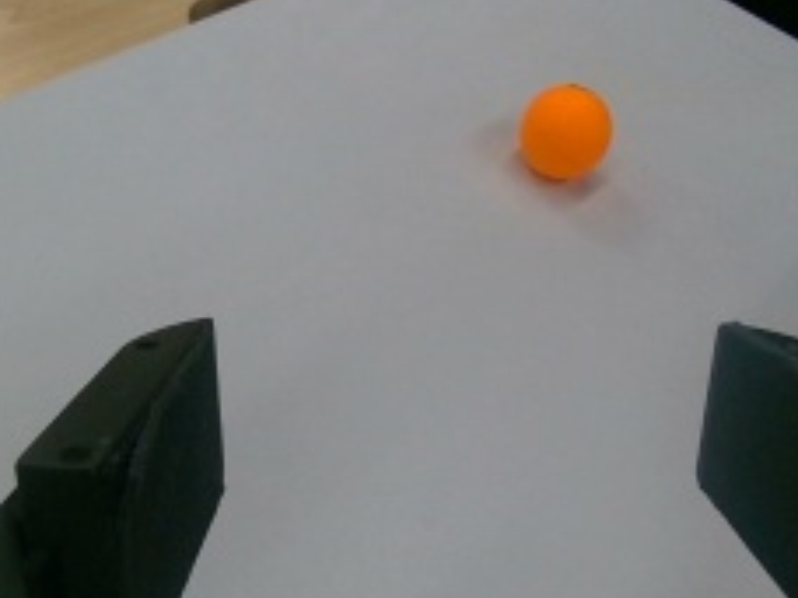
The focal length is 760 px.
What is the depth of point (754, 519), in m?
0.092
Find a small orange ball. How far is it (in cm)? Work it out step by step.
Pixel: (568, 131)
Edges: (557, 90), (572, 176)
Apparent span = √((572 - 557)² + (176 - 90)²) = 87 px
Real span ≈ 3.7 cm
Distance = focal length × real span / apparent span = 760 × 3.7 / 87 = 32.3 cm
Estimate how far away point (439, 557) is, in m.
0.235
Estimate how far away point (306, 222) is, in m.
0.306
